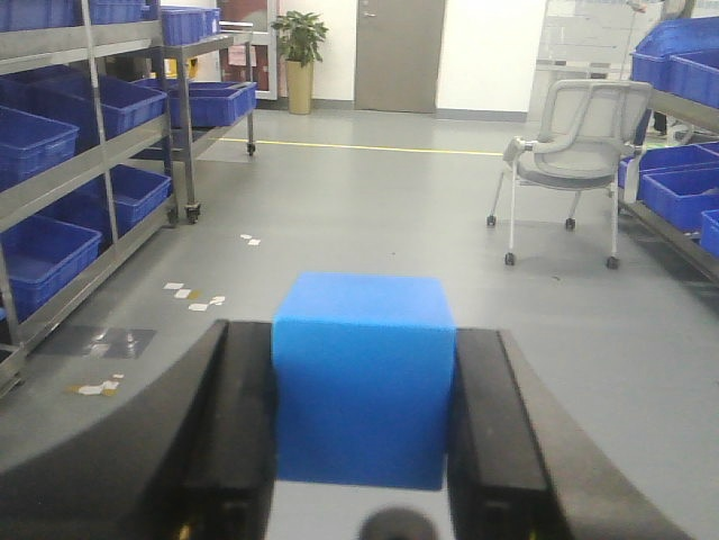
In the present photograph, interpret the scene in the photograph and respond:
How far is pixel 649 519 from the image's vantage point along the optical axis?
6.2cm

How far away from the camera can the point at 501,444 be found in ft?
0.253

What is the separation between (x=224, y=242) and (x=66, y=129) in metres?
0.951

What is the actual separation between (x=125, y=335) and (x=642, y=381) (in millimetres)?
1714

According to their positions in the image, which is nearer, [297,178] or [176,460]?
[176,460]

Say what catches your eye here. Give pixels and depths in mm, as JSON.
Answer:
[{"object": "blue block", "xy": [364, 383], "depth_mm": 97}]

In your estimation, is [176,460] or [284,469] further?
[284,469]

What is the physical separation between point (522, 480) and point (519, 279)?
2426 mm

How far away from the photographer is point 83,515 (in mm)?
58

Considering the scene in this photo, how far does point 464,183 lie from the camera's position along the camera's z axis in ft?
11.814

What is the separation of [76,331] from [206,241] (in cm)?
83.3

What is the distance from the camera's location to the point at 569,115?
2272 mm

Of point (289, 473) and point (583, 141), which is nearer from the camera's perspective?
point (289, 473)

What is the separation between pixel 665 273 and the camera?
8.084ft

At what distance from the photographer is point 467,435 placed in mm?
82

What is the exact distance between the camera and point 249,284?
2.288 meters

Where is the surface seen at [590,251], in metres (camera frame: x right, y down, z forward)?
(1.183, 0.038, 2.663)

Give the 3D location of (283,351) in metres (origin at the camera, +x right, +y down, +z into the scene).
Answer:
(-0.010, 0.019, 0.096)
